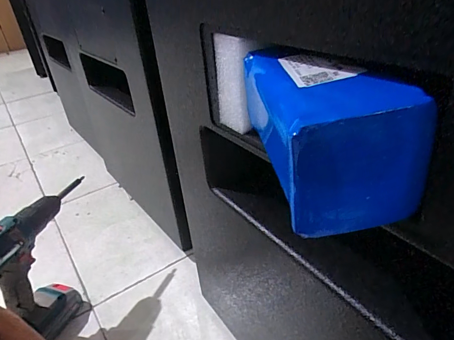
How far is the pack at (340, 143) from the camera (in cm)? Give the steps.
Edge pixels: (249, 121), (436, 121)
True size ≈ 12.0 cm
Size in the image = 436 - 249 = 187 px
Focal length ≈ 350 px
Depth = focal length · true size / size in the image = 350 · 12.0 / 187 = 22.5 cm
